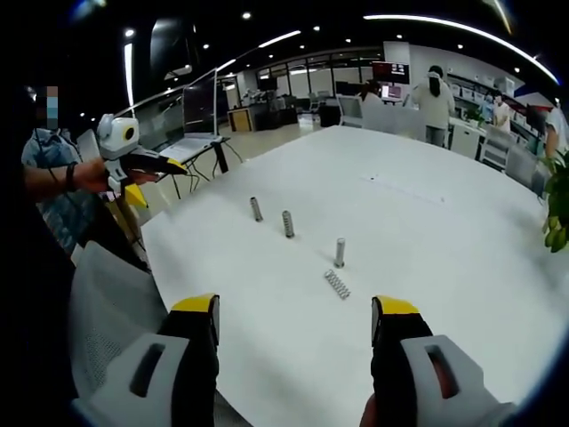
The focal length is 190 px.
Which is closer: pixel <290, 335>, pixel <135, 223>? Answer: Pixel <290, 335>
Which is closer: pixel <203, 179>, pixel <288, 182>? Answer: Pixel <288, 182>
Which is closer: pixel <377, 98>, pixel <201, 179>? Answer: Pixel <377, 98>
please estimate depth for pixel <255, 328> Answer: 0.23 m
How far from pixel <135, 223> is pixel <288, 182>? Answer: 2.16 m
